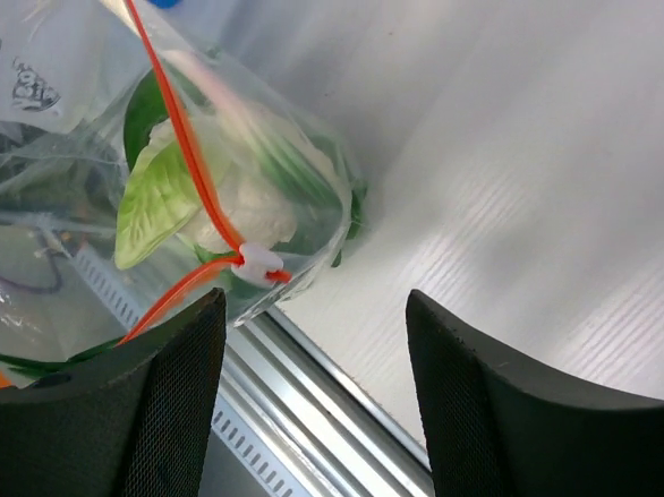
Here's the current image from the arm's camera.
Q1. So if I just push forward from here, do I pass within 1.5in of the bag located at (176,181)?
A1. no

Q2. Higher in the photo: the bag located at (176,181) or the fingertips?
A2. the bag located at (176,181)

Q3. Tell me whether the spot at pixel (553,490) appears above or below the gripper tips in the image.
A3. below

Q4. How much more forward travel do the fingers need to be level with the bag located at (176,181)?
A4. about 8.8cm

